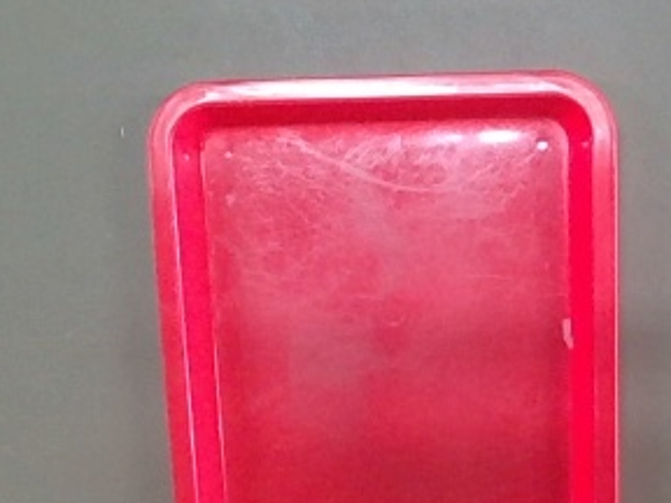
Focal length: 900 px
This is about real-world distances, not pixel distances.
[request] Measure how far pixel (338, 154) and pixel (245, 50) are from each other.
[reply] approx 0.081 m
[request] From this vantage point, how far off is pixel (301, 380)?
[reply] Its depth is about 0.560 m.
[request] What distance is there between pixel (269, 473) and pixel (301, 380)?
[reply] Close to 0.063 m.
[request] What distance is pixel (485, 122) from the camera at?
[reply] The camera is 0.532 m from pixel (485, 122).
[request] Please report the distance between the lens and pixel (245, 50).
[reply] 0.550 m or so.
[request] Given 0.4 m, is pixel (234, 112) nearer the camera than that?
[reply] No.
[request] how far away is pixel (269, 473) from the camera in this shot
[reply] Around 0.567 m.
[request] What is the Euclidean distance between pixel (453, 285) and pixel (485, 122)?
[reply] Roughly 0.099 m in a straight line.
